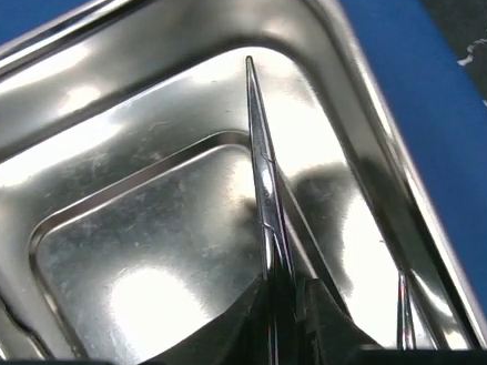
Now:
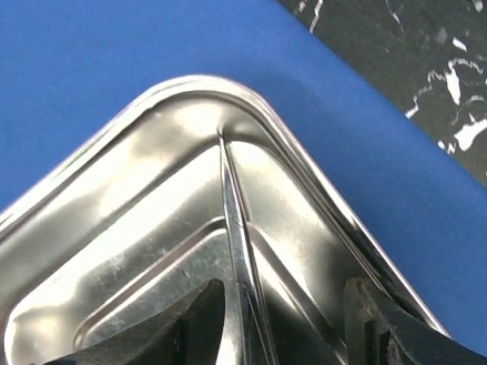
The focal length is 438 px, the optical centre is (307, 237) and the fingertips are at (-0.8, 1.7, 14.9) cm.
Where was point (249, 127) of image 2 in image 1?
[296, 34]
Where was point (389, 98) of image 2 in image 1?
[445, 39]
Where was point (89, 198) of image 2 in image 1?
[86, 70]
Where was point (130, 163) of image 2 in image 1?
[145, 40]
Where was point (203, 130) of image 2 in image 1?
[238, 24]
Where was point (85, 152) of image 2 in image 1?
[96, 7]
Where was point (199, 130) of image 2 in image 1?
[233, 22]
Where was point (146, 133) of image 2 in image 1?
[175, 6]
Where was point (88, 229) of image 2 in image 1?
[71, 110]
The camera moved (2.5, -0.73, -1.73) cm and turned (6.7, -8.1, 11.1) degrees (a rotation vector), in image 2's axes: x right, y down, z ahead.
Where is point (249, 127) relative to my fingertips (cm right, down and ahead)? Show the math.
Match in image 1: (296, 34)
Lens distortion: small
With the camera's turn undone = (296, 34) rotated by (-6.7, 8.1, -11.1) degrees = (324, 93)
Disparity in x = 324 - 249 = 75 px
Pixels from centre = 324 - 307 = 17 px
Depth = (focal length · move right - pixels from centre · move ahead) / disparity = (438 · 2.5 - 17 · (-1.73)) / 75 = (1095 - (-29.41)) / 75 = 1124.41 / 75 = 15.0 cm
Right of the camera = (x - centre x) · depth / focal length = (249 - 307) · 15.0 / 438 = -2.0 cm
Down from the camera = (y - centre y) · depth / focal length = (127 - 237) · 15.0 / 438 = -3.8 cm
From the fingertips = (right, down, depth) - fingertips = (-2.0, -3.8, 15.0) - (-0.8, 1.7, 14.9) = (-1.2, -5.5, 0.1) cm
Between the fingers? no
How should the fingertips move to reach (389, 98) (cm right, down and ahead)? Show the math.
Match in image 1: (445, 39)
Lens distortion: small
With the camera's turn undone = (445, 39) rotated by (-6.7, 8.1, -11.1) degrees = (471, 61)
Disparity in x = 471 - 389 = 82 px
Pixels from centre = 471 - 307 = 164 px
Depth = (focal length · move right - pixels from centre · move ahead) / disparity = (438 · 2.5 - 164 · (-1.73)) / 82 = (1095 - (-283.72)) / 82 = 1378.72 / 82 = 16.8 cm
Right of the camera = (x - centre x) · depth / focal length = (389 - 307) · 16.8 / 438 = 3.1 cm
Down from the camera = (y - centre y) · depth / focal length = (98 - 237) · 16.8 / 438 = -5.3 cm
From the fingertips = (right, down, depth) - fingertips = (3.1, -5.3, 16.8) - (-0.8, 1.7, 14.9) = (3.9, -7.0, 1.9) cm
Between the fingers? no
